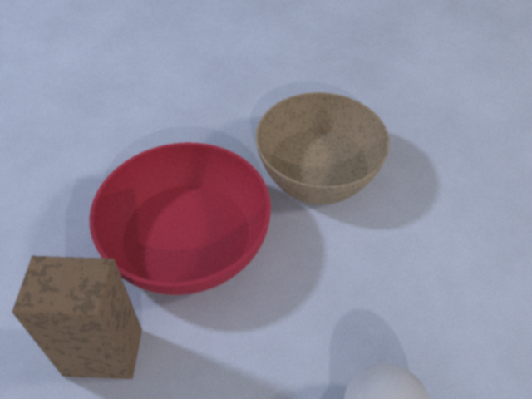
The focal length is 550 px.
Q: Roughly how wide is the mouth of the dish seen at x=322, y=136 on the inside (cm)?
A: 8 cm.
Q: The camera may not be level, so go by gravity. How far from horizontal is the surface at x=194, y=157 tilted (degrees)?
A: 74°.
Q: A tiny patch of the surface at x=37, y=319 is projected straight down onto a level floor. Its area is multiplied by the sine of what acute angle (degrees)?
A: 0°.
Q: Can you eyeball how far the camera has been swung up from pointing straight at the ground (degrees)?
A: 38°.
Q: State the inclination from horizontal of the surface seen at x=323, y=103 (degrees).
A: 76°.
